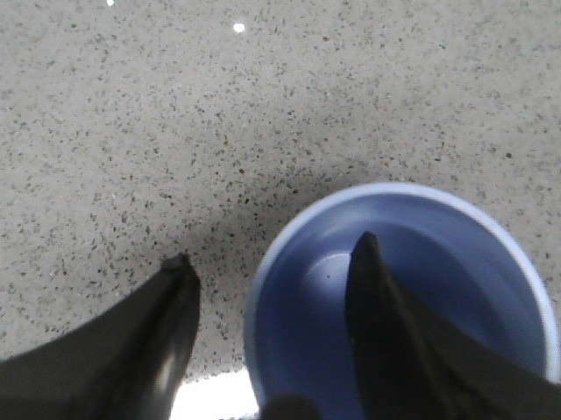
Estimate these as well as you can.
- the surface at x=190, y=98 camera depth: 9.3 in
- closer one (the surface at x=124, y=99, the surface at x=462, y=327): the surface at x=462, y=327
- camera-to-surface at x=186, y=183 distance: 8.9 in
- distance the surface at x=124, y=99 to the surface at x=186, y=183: 2.3 in
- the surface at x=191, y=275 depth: 4.3 in
